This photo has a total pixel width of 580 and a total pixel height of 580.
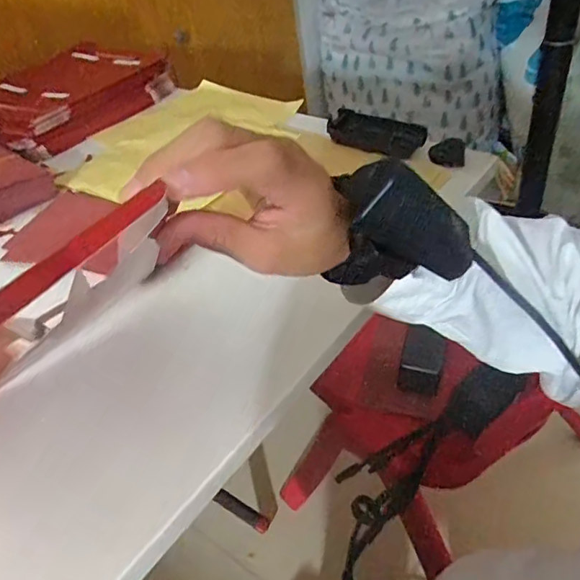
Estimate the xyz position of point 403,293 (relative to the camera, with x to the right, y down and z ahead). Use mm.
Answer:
(63, 2, 279)

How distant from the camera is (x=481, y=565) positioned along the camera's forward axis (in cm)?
43.6

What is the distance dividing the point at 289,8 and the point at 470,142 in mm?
592

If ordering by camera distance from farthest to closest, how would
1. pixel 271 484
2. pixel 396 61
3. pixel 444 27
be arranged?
pixel 396 61, pixel 444 27, pixel 271 484

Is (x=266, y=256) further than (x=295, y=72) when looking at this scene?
No

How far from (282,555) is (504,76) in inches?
48.77

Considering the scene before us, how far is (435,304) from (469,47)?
1.134 m

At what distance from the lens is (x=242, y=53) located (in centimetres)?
125.7

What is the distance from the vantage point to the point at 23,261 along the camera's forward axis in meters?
0.505

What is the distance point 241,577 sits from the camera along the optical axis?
786 mm

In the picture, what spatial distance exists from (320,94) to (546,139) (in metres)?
0.623

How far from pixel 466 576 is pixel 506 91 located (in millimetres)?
1280

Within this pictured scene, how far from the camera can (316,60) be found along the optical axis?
1.387 meters

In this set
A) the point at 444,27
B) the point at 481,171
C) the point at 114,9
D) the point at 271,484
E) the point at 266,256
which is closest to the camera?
the point at 266,256

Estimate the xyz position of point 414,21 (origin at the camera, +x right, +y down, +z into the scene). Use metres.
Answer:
(0.300, -0.646, 1.192)

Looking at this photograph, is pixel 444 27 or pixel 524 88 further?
pixel 524 88

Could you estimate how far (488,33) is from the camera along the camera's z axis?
1.180 m

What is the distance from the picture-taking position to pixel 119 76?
2.753ft

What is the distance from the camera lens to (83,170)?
636 millimetres

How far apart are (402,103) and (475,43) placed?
0.243 m

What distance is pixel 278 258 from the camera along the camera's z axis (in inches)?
9.47

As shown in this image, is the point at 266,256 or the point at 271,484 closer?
the point at 266,256

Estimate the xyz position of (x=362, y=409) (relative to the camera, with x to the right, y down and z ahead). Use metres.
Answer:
(0.095, 0.155, 0.669)
